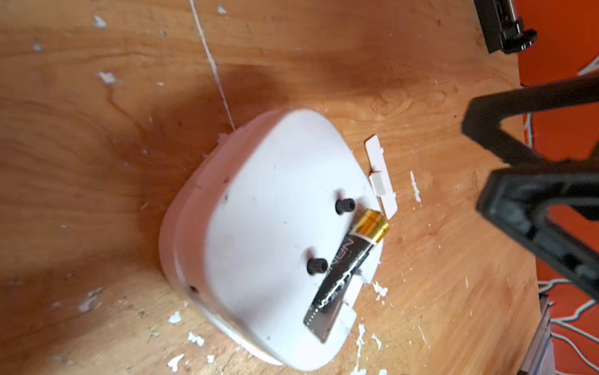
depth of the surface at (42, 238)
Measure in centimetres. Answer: 10.0 cm.
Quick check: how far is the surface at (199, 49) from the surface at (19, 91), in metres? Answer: 0.068 m.
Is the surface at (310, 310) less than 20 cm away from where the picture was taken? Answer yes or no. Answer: Yes.
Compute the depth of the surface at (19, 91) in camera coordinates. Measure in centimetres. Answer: 10.1 cm.
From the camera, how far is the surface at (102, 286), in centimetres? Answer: 11.0 cm.
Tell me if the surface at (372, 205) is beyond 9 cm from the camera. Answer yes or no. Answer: Yes.
